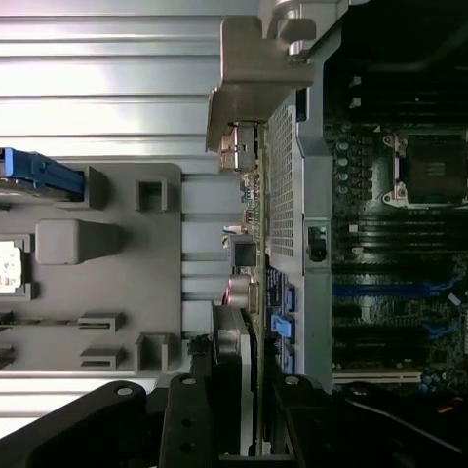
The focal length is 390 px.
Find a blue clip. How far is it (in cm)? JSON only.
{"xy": [33, 168], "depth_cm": 23.8}
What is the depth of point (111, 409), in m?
0.092
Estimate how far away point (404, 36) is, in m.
0.301
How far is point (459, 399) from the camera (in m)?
0.359
